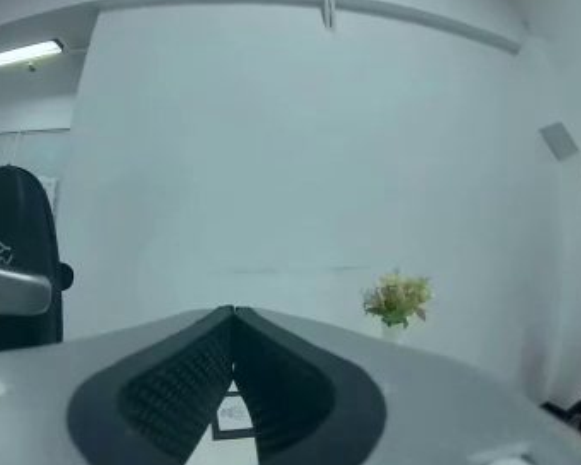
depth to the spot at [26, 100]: 72.4 inches
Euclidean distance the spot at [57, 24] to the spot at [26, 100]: 96.6 inches
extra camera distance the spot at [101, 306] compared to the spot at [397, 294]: 5.7 inches
